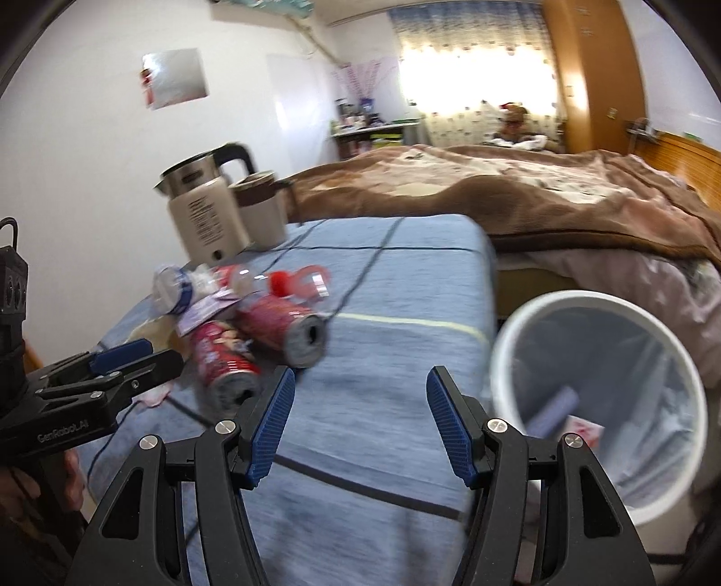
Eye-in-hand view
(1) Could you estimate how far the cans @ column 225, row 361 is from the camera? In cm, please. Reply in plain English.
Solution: Roughly 18.7 centimetres.
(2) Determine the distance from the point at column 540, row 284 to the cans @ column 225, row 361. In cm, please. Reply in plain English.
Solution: Best guess: 59.0 centimetres.
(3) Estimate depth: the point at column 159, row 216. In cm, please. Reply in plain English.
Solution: The depth is 108.1 centimetres.
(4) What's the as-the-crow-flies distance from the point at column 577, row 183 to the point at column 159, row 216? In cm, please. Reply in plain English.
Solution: ~187.5 centimetres
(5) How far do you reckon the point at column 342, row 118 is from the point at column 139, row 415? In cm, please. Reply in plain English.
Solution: It comes to 285.4 centimetres.
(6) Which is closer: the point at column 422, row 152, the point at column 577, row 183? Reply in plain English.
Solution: That's the point at column 577, row 183.
